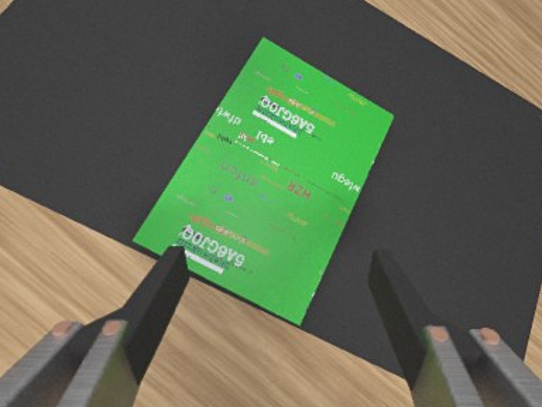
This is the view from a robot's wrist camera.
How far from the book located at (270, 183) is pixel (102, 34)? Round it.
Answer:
about 0.18 meters
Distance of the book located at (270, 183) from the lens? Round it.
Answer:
about 0.21 meters
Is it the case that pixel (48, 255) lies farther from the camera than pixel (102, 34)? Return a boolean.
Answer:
false
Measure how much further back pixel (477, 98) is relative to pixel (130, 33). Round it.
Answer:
about 0.04 meters
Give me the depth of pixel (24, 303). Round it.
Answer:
about 0.19 meters
